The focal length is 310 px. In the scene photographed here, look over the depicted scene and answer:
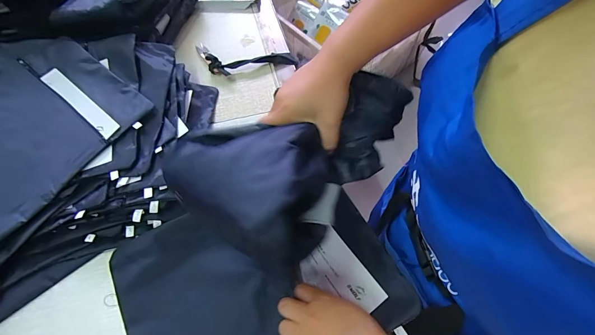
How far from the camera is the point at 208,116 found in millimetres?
567

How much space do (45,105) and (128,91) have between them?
14.4 cm

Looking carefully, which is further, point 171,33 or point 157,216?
point 171,33

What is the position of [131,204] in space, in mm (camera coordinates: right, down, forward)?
(-235, 53, 445)

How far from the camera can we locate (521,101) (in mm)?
176

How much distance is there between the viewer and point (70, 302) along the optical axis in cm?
42.0

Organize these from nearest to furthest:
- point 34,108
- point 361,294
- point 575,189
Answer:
point 575,189
point 361,294
point 34,108

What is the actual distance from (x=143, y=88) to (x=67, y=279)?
30.4 cm

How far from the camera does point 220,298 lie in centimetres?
41.5

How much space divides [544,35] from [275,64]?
536 millimetres

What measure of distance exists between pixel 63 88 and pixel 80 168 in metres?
0.176

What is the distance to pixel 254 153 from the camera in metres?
0.309

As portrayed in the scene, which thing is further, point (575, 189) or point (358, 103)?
point (358, 103)

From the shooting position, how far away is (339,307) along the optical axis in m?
0.340

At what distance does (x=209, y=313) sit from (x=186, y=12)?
61.9 cm

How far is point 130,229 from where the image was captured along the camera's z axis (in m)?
0.454

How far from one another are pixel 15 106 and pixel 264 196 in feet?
1.700

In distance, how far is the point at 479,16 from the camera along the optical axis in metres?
0.202

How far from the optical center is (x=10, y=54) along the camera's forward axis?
55.7cm

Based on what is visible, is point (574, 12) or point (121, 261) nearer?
point (574, 12)

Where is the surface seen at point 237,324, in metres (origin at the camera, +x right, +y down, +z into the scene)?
(-0.076, 0.200, 0.400)

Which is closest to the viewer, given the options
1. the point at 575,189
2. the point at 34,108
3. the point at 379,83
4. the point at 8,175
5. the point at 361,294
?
the point at 575,189

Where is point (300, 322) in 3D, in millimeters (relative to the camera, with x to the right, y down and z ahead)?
(3, 169, 341)
